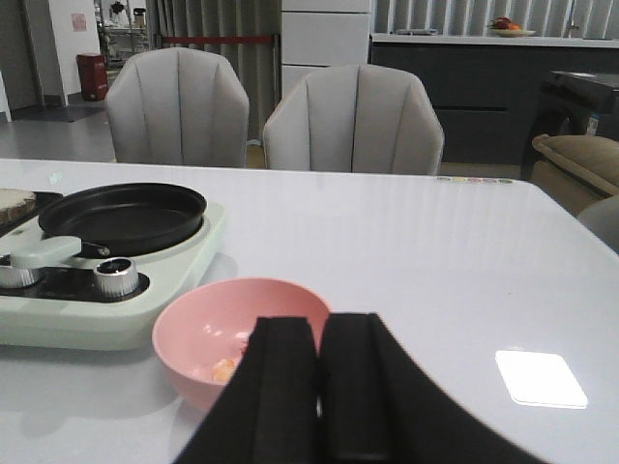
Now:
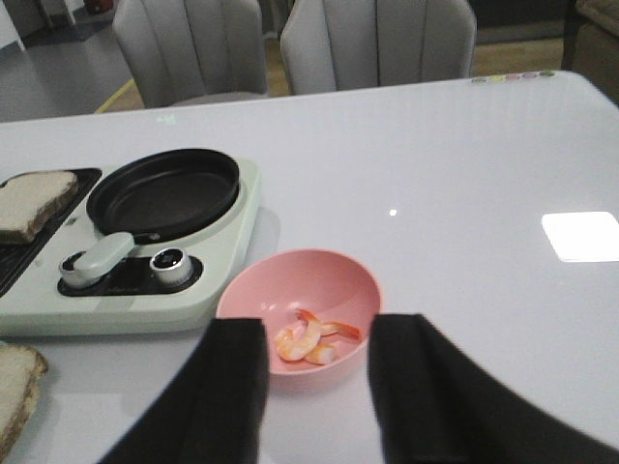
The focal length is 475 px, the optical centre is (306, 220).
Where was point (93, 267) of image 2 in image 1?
[31, 256]
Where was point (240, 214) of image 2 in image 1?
[199, 244]
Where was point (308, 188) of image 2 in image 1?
[271, 241]
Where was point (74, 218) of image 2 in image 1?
[22, 230]
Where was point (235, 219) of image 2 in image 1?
[193, 247]
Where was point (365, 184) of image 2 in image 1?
[329, 245]
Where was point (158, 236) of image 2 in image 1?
[108, 251]
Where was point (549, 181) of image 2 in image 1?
[507, 262]
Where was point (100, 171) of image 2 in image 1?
[61, 195]
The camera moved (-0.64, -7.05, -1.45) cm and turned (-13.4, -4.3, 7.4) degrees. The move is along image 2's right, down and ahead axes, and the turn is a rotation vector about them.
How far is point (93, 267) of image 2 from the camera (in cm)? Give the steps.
Match in image 1: (31, 256)
Lens distortion: small
Without the rotation = (31, 256) rotated by (13.4, 4.3, -7.4) degrees = (76, 177)
Parallax in y = 177 - 267 = -90 px
Pixels from centre = 177 - 220 = -43 px
Depth = (focal length · move down - pixels from centre · move ahead) / parallax = (475 · (-7.05) - (-43) · (-1.45)) / (-90) = (-3348.75 - 62.35) / (-90) = -3411.1 / (-90) = 37.9 cm
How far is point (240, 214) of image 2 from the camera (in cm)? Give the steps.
Match in image 1: (199, 244)
Lens distortion: small
Without the rotation = (199, 244) rotated by (13.4, 4.3, -7.4) degrees = (232, 144)
Parallax in y = 144 - 214 = -70 px
Pixels from centre = 144 - 220 = -76 px
Depth = (focal length · move down - pixels from centre · move ahead) / parallax = (475 · (-7.05) - (-76) · (-1.45)) / (-70) = (-3348.75 - 110.2) / (-70) = -3458.95 / (-70) = 49.4 cm
